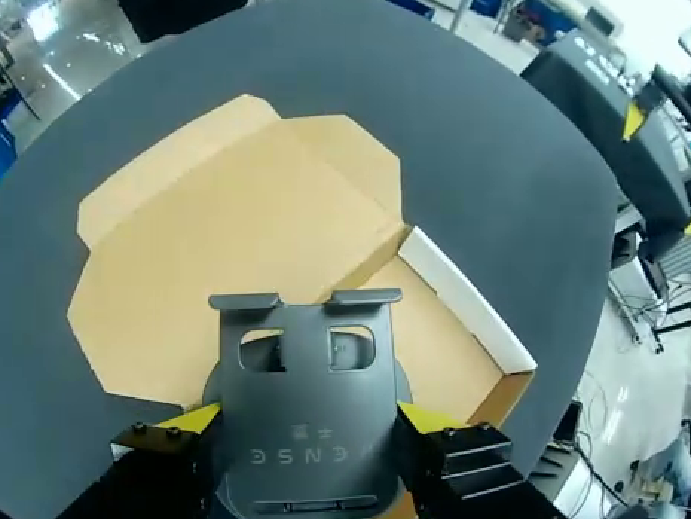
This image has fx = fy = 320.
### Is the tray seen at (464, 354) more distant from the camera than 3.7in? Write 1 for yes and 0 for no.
1

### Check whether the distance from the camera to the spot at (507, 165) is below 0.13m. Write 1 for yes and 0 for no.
0

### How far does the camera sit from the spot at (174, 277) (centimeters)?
That's 18cm.

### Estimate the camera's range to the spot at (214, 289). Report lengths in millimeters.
Roughly 182mm.

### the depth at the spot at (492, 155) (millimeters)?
About 327mm.

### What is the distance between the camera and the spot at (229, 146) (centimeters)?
23cm from the camera.

